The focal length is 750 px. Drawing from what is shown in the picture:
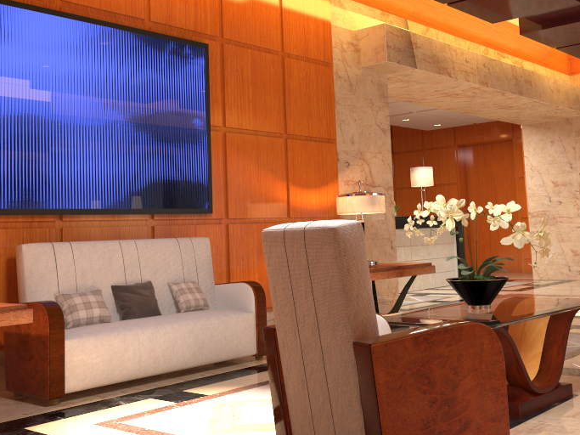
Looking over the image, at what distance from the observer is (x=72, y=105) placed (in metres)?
5.38

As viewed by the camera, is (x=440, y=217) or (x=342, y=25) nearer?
(x=440, y=217)

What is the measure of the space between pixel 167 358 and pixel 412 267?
2863 millimetres

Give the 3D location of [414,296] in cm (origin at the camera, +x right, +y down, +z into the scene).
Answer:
(177, 111, 1079)

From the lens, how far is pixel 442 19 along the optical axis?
31.3ft

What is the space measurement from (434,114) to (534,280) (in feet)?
10.8

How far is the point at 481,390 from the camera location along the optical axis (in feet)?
8.52

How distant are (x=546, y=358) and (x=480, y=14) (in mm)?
5070

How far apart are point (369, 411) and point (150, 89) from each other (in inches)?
160

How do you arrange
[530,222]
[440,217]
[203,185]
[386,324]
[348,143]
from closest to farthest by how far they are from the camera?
[386,324] → [440,217] → [203,185] → [348,143] → [530,222]

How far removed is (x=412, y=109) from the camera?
1240cm

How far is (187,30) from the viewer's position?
20.7 ft

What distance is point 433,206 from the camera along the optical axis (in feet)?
13.4

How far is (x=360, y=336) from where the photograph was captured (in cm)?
248

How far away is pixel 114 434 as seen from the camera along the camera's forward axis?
377cm

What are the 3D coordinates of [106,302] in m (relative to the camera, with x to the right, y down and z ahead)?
(-1.24, 0.57, 5.22)

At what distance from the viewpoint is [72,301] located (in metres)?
4.91

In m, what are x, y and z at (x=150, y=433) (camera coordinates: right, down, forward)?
(-0.67, 1.03, 3.75)

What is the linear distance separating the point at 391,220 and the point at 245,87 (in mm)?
2602

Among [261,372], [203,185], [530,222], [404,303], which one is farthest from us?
[530,222]

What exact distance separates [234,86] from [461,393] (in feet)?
15.1

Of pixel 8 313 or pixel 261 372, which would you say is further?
pixel 261 372

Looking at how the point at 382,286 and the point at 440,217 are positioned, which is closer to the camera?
the point at 440,217
